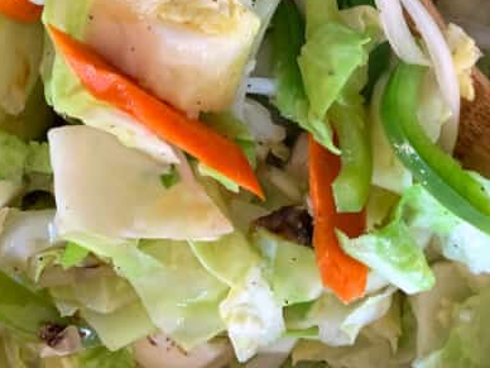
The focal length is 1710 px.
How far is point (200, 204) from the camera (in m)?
0.444
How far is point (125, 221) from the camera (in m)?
0.438
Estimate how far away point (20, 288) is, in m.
0.477
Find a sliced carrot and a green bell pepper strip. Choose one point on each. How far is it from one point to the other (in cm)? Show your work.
Sliced carrot: pixel (154, 113), depth: about 43.2 cm
Green bell pepper strip: pixel (431, 154), depth: about 44.1 cm
Difference across the image: about 7.2 cm
Depth difference = 44.1 - 43.2 = 0.9 cm
Straight-line distance = sqrt(difference across the image^2 + depth difference^2) = sqrt(7.2^2 + 0.9^2) = 7.3 cm
